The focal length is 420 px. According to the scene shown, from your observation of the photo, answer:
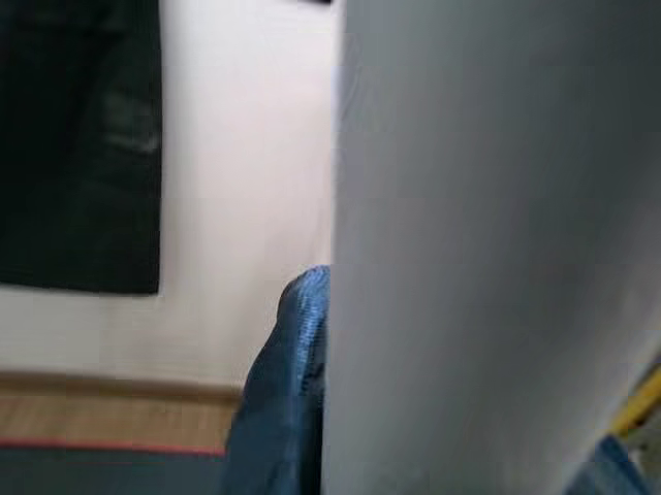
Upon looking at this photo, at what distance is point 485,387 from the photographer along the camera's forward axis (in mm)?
51

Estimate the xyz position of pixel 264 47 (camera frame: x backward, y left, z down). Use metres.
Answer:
(-0.475, 0.076, -0.220)

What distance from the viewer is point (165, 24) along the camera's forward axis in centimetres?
44.1

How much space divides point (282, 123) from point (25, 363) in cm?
66.4

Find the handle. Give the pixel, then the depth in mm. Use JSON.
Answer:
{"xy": [496, 249], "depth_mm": 46}

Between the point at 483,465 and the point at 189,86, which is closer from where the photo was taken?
the point at 483,465

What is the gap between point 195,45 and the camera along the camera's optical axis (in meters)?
0.467

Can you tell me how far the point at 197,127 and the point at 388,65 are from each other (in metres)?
0.519

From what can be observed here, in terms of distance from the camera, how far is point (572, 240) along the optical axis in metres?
0.046

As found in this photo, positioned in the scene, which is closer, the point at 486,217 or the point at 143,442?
the point at 486,217

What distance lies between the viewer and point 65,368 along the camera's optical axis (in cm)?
76.9

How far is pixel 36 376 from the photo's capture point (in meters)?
0.775

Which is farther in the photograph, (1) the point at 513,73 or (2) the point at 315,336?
(2) the point at 315,336

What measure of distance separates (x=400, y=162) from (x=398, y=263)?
0.012 meters

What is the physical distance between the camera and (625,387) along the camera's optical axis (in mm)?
55

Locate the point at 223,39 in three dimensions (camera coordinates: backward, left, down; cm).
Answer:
(-46.5, 12.0, -22.5)

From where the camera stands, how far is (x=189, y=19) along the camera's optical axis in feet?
1.481

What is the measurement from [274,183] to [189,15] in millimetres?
218
